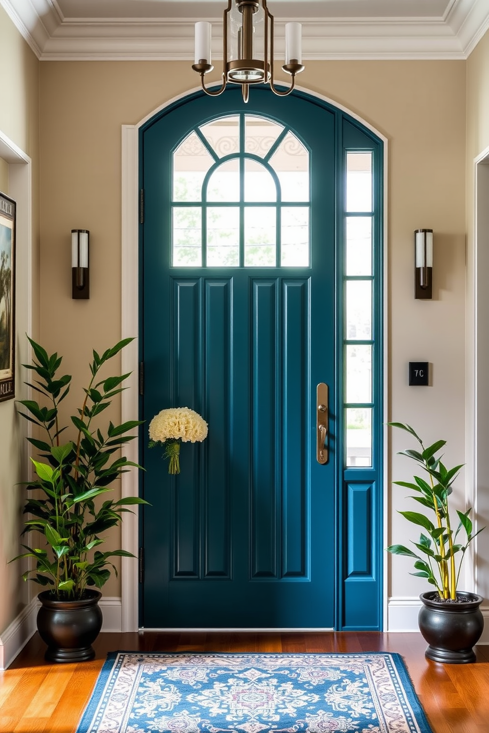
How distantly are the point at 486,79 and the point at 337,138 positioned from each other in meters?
0.71

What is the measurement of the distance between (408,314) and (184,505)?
144cm

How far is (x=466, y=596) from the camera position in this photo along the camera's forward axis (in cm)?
322

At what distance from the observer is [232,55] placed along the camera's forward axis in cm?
222

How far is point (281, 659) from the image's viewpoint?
10.2ft

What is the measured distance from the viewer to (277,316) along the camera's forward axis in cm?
348

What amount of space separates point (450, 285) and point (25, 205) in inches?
80.7

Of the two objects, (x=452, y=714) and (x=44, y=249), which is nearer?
(x=452, y=714)

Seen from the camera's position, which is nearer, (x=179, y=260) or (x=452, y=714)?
(x=452, y=714)

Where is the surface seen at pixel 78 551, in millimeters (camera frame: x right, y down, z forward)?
(-723, 807, 3105)

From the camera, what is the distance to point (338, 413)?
3479mm

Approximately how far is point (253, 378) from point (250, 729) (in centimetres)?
157

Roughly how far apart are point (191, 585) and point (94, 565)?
556mm

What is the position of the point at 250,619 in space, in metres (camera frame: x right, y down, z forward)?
(0.03, 1.23, 3.48)

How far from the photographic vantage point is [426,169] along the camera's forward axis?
347 centimetres

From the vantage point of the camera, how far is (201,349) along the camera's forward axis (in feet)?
11.4

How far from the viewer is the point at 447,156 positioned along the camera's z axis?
3463 millimetres

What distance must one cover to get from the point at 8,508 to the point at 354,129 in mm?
2394

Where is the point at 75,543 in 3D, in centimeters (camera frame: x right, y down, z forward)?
(-75, 78, 316)

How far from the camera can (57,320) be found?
3.48m
